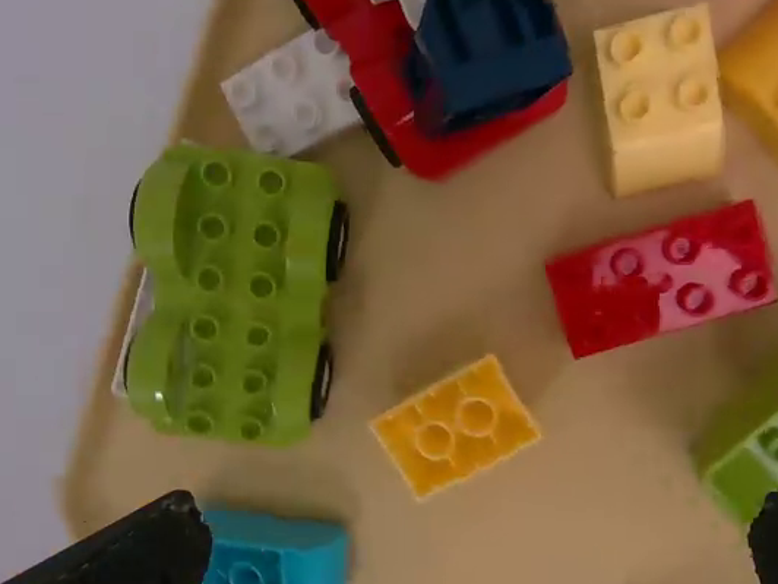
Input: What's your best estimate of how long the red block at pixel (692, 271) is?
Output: Approximately 65 millimeters.
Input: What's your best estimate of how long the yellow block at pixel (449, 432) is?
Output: Approximately 46 millimeters.
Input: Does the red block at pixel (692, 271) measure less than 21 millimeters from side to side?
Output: No.
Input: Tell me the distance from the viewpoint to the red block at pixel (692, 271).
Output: Approximately 174 millimeters.
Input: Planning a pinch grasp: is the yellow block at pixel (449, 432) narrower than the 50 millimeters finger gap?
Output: Yes.
